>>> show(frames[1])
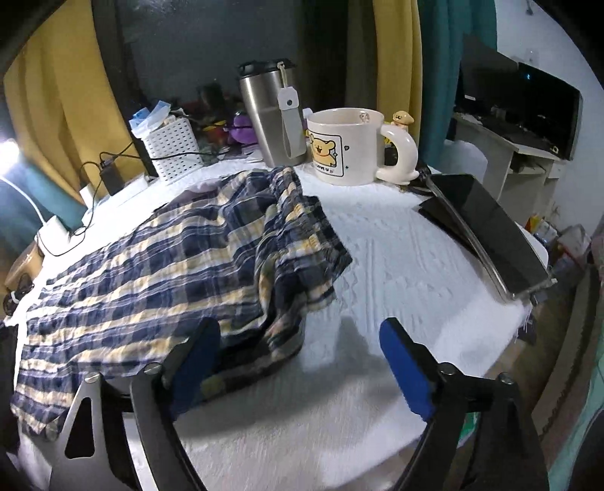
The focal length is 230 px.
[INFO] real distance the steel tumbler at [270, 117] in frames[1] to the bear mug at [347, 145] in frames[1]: 12.0 cm.
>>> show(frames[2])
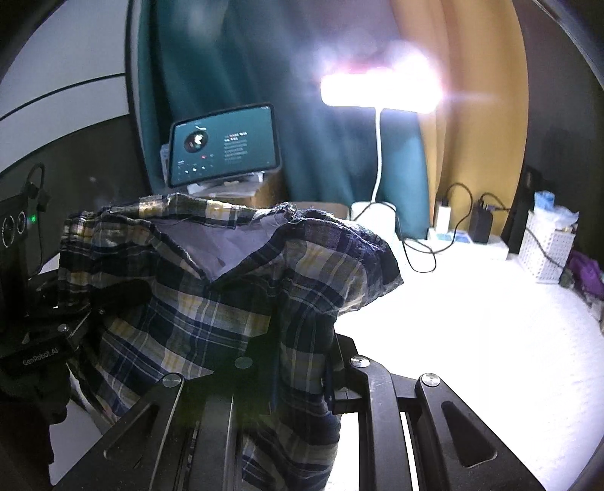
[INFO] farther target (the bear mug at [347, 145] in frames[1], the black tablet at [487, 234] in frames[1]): The bear mug.
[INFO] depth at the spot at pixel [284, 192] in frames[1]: 16.2 cm.
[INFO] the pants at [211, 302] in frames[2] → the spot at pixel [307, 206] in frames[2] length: 40.7 cm.
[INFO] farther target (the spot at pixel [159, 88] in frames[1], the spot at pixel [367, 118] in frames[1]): The spot at pixel [159, 88] in frames[1].
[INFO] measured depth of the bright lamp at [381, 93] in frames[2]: 22.6 cm.
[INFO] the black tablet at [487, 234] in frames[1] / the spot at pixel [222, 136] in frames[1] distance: 51.8 cm.
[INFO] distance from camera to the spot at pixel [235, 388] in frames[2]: 6.5 cm.
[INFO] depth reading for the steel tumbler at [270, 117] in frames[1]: 27.2 cm.
